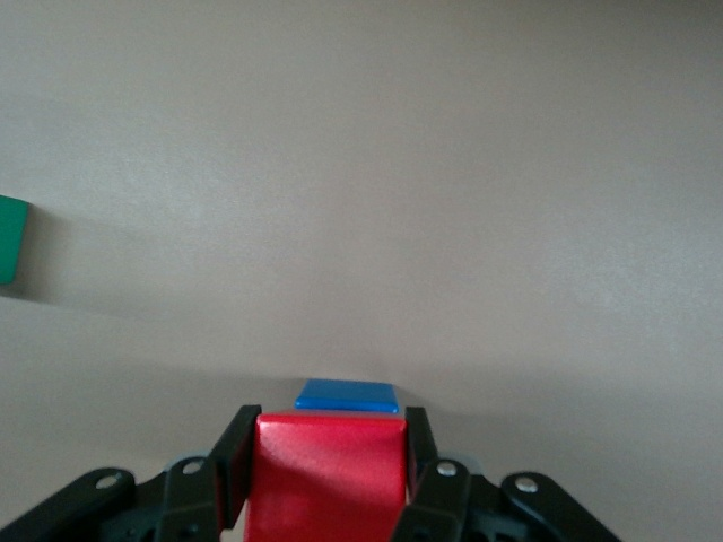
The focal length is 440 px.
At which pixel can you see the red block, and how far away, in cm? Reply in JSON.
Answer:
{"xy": [328, 474], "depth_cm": 14.3}

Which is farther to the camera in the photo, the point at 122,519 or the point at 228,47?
the point at 228,47

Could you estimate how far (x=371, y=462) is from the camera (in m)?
0.142

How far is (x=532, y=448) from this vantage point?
0.831 ft

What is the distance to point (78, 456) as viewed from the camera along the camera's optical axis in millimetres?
253

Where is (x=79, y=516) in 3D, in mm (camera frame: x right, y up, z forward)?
(-63, -54, 97)

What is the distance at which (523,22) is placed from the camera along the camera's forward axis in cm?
26.1

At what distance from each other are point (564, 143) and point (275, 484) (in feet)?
0.782

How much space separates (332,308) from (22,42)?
0.245 m

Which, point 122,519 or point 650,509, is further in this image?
point 650,509

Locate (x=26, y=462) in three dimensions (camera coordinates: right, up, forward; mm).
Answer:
(-197, -111, 253)

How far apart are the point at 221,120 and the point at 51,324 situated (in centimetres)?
15.7

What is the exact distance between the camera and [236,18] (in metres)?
0.261

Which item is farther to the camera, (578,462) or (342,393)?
(578,462)

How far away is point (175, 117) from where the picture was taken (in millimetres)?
259

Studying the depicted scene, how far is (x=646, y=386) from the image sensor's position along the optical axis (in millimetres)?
254

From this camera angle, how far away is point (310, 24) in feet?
0.855
